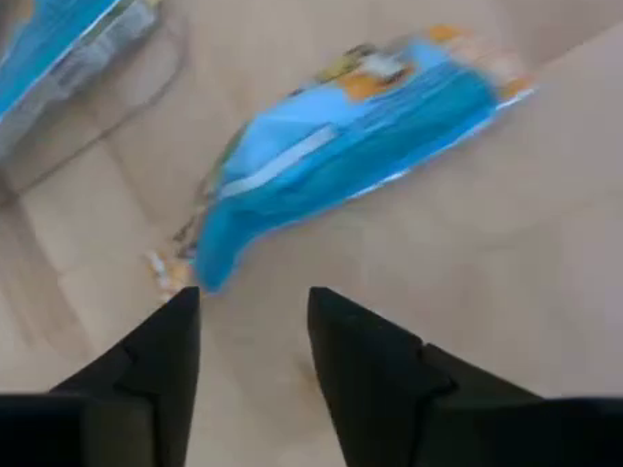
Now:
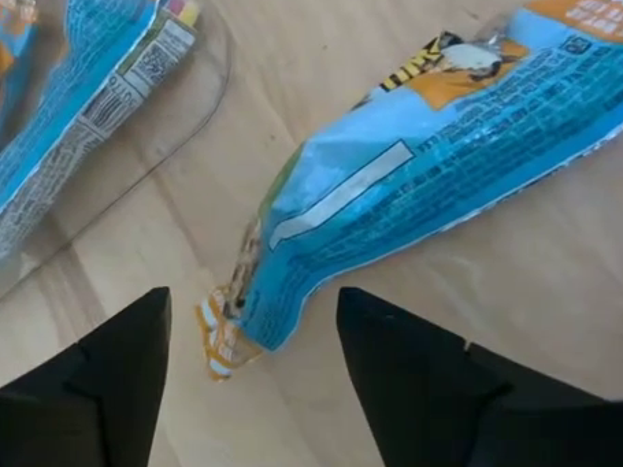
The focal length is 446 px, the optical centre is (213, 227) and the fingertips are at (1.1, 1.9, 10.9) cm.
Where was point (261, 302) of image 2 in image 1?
[207, 249]
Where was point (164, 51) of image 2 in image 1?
[128, 25]
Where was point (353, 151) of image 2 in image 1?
[291, 129]
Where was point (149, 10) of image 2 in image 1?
out of view
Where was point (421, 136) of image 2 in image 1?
[342, 122]
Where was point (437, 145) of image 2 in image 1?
[354, 130]
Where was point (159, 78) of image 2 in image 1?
[120, 49]
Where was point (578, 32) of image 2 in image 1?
[451, 58]
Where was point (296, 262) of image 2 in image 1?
[238, 216]
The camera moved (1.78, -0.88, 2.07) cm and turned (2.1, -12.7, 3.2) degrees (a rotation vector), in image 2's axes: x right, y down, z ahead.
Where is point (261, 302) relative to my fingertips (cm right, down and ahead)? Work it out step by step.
In image 1: (207, 249)
Lens distortion: small
With the camera's turn undone = (207, 249) rotated by (-2.1, 12.7, -3.2) degrees = (309, 264)
Disparity in x = 309 − 261 = 48 px
Pixels from centre = 309 − 213 = 96 px
Depth = (focal length × move right − pixels from centre × move ahead) / disparity = (446 × 1.78 − 96 × 2.07) / 48 = (793.88 − 198.72) / 48 = 595.16 / 48 = 12.4 cm
Right of the camera = (x − centre x) × depth / focal length = (261 − 213) × 12.4 / 446 = 1.3 cm
Down from the camera = (y − centre y) × depth / focal length = (302 − 227) × 12.4 / 446 = 2.1 cm
Offset = (right, down, depth) − fingertips = (1.3, 2.1, 12.4) − (1.1, 1.9, 10.9) = (0.2, 0.2, 1.5) cm
Would closing now pinch that exact spot? maybe
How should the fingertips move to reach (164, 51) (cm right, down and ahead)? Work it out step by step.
In image 1: (128, 25)
Lens distortion: small
With the camera's turn undone = (128, 25) rotated by (-2.1, 12.7, -3.2) degrees = (218, 50)
Disparity in x = 218 − 164 = 54 px
Pixels from centre = 218 − 213 = 5 px
Depth = (focal length × move right − pixels from centre × move ahead) / disparity = (446 × 1.78 − 5 × 2.07) / 54 = (793.88 − 10.35) / 54 = 783.53 / 54 = 14.5 cm
Right of the camera = (x − centre x) × depth / focal length = (164 − 213) × 14.5 / 446 = -1.6 cm
Down from the camera = (y − centre y) × depth / focal length = (51 − 227) × 14.5 / 446 = -5.7 cm
Offset = (right, down, depth) − fingertips = (-1.6, -5.7, 14.5) − (1.1, 1.9, 10.9) = (-2.7, -7.6, 3.6) cm
Would closing now pinch that exact spot? no
